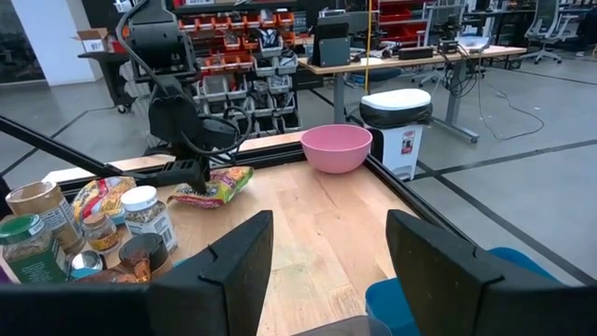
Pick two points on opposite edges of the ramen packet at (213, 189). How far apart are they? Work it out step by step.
True span ≈ 14.1 cm
Edge pixels: (182, 203), (252, 173)
Span in the image = √((252 − 182)² + (203 − 173)²) = 76 px
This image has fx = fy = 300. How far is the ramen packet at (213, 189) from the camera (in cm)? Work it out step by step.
Distance = focal length × true span ÷ span in the image = 300 × 14.1 ÷ 76 = 55.7 cm
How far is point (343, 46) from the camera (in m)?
2.144
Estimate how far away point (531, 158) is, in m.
2.359
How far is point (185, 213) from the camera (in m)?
0.553
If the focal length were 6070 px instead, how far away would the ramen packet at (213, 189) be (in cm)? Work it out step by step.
Distance = focal length × true span ÷ span in the image = 6070 × 14.1 ÷ 76 = 1126.1 cm
